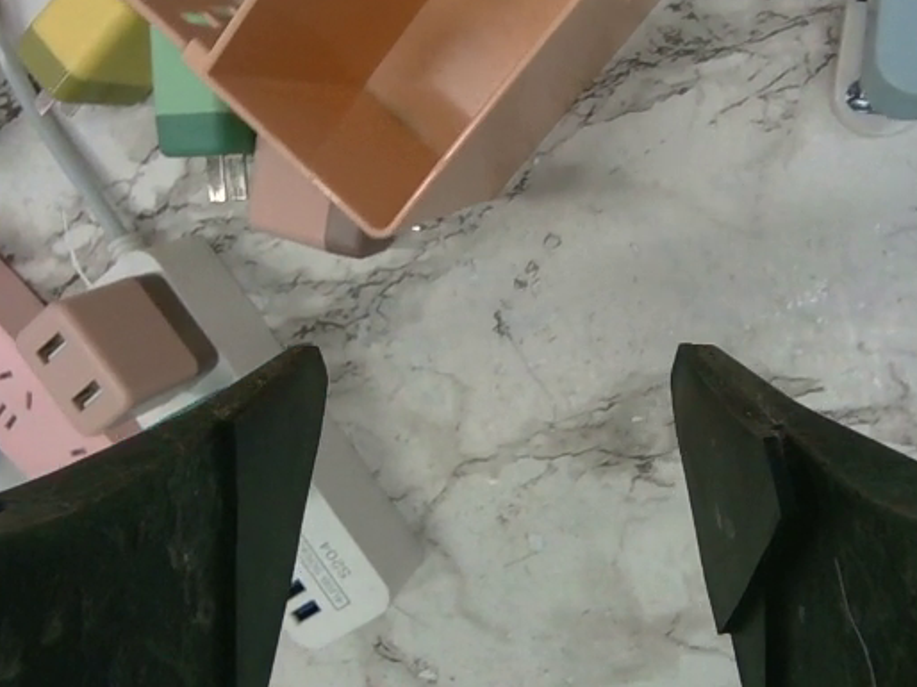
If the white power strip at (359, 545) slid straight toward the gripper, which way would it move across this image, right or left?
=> Right.
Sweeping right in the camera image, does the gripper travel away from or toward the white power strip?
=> Away from.
